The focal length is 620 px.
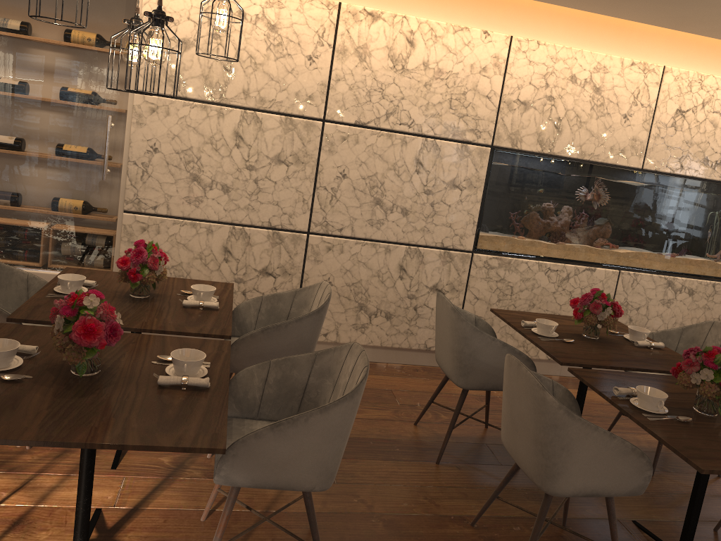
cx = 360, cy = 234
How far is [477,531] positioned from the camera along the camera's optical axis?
2779 mm

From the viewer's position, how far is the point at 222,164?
421cm

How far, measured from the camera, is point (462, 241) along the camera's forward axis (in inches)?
182

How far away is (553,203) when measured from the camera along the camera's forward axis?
15.5 feet

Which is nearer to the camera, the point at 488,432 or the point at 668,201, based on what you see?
the point at 488,432

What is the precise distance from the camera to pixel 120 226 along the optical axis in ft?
13.7

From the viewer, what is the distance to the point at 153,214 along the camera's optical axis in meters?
4.19

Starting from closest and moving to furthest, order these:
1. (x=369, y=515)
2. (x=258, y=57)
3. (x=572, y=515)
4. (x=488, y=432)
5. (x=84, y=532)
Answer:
(x=84, y=532)
(x=369, y=515)
(x=572, y=515)
(x=488, y=432)
(x=258, y=57)

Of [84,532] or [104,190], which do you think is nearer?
[84,532]

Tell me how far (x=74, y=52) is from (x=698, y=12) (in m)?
3.82

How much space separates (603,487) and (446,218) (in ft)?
8.13

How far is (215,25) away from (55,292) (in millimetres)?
1455

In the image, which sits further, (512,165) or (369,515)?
(512,165)

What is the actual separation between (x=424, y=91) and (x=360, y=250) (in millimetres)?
1208

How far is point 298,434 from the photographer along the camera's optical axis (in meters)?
2.05

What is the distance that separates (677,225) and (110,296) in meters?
4.23

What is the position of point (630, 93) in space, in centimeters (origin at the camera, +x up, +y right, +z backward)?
(105, 202, -466)

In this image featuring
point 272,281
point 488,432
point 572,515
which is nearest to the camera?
point 572,515

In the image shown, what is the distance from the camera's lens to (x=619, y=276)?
16.2 feet

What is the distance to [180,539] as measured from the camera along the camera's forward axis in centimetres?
244

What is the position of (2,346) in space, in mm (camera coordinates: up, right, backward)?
(-384, -1220, -2124)

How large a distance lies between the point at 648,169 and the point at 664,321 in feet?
4.15

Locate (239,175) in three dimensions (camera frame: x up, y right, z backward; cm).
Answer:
(40, -83, -424)
